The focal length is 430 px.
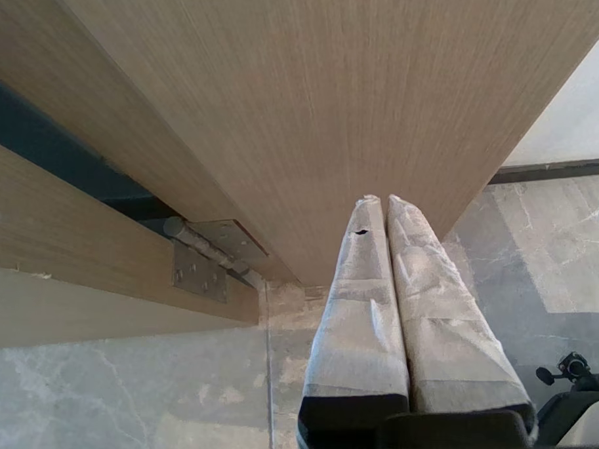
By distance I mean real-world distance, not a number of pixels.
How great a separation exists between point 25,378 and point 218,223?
0.52 meters

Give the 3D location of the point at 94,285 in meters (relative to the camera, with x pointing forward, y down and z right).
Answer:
(0.270, 0.037, -0.122)

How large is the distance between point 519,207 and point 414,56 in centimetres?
61.7

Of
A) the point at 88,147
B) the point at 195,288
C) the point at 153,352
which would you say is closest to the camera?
the point at 88,147

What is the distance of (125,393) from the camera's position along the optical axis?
67.4 centimetres

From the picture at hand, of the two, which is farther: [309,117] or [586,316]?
[586,316]

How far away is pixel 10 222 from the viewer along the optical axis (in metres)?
0.21

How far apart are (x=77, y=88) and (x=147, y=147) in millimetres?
57

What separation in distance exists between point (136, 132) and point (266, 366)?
19.59 inches

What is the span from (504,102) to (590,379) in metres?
0.43

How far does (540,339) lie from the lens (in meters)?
0.62

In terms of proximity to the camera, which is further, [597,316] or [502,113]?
[597,316]

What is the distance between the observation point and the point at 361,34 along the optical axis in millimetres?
151

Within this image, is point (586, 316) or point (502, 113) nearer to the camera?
point (502, 113)

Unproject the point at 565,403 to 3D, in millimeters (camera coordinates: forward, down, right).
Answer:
(398, 180, 267)

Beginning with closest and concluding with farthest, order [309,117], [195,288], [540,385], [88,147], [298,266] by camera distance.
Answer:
[309,117] → [88,147] → [195,288] → [298,266] → [540,385]

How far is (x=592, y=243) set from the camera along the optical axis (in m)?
0.65

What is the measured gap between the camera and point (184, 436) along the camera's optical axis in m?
0.64

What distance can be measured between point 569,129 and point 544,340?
12.54 inches

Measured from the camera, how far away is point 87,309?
34.7 centimetres

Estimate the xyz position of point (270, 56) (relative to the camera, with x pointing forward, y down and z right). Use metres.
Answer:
(0.161, -0.062, -0.010)

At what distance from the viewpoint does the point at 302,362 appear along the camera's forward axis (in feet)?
2.14

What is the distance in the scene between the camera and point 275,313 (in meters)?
0.68
